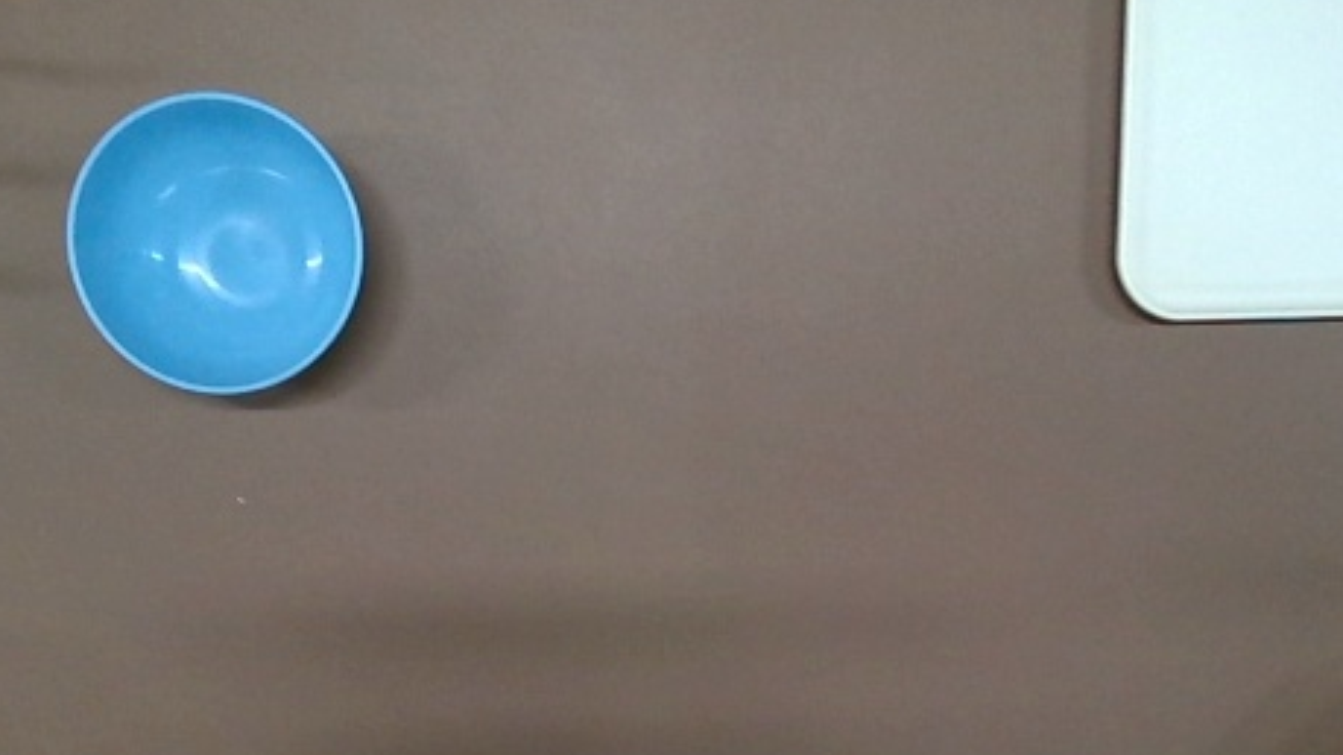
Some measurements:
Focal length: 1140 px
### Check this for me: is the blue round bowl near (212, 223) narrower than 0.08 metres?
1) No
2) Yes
1

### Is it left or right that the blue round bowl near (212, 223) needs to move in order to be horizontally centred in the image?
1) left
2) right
2

